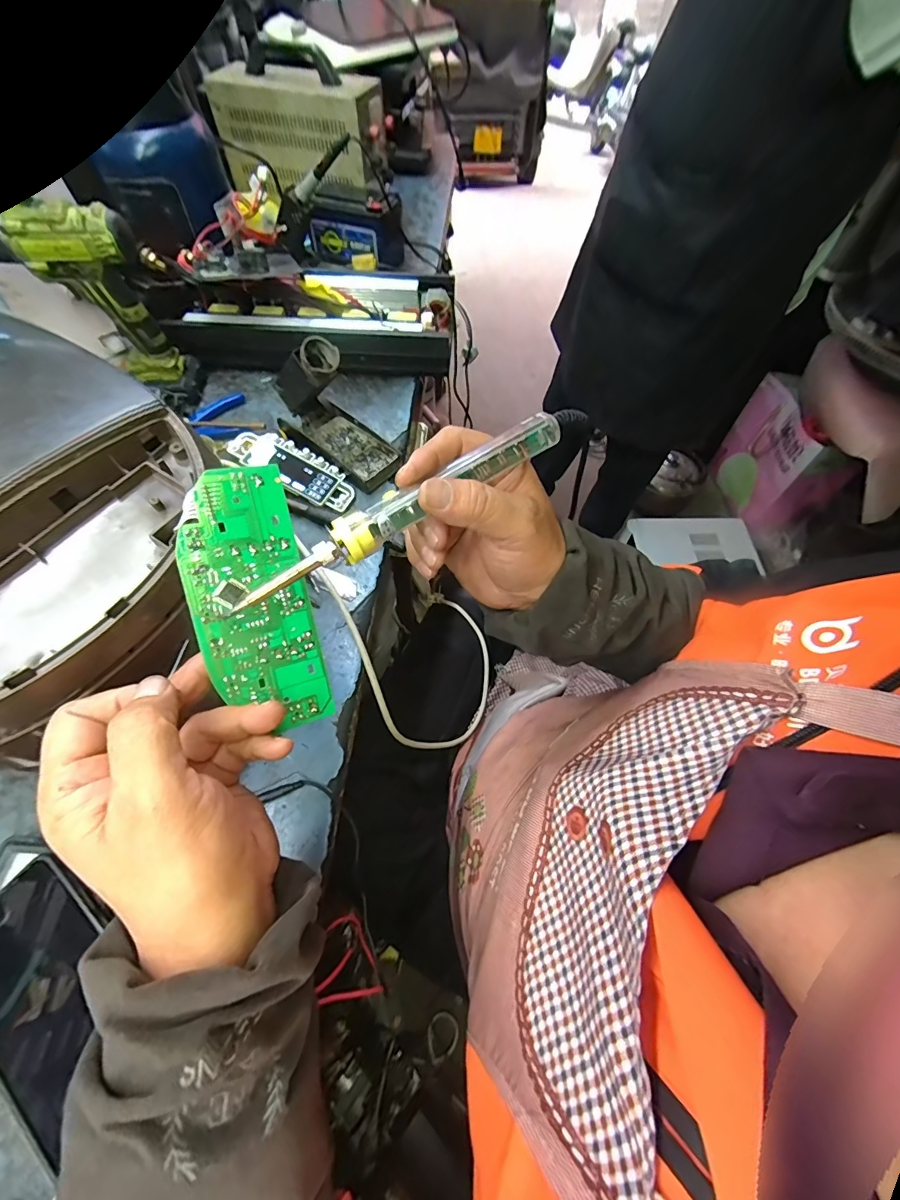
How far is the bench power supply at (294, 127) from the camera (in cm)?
82.1
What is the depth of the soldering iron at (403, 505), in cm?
24.6
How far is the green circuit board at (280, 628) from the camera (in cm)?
25.6
